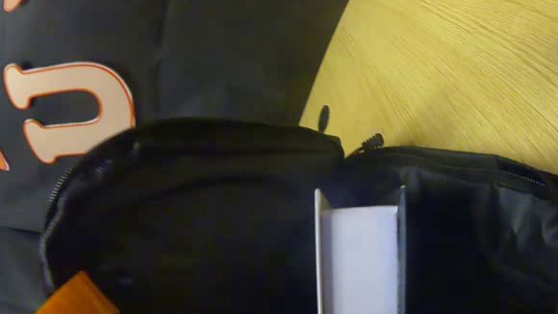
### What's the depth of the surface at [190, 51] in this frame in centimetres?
The depth is 52.9 centimetres.

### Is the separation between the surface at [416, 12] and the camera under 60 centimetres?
Yes.

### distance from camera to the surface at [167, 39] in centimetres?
Roughly 49.9 centimetres from the viewpoint.

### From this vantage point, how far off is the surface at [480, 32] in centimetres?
Somewhere near 20.5 centimetres.

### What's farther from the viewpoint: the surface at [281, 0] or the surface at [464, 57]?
The surface at [281, 0] is deeper.

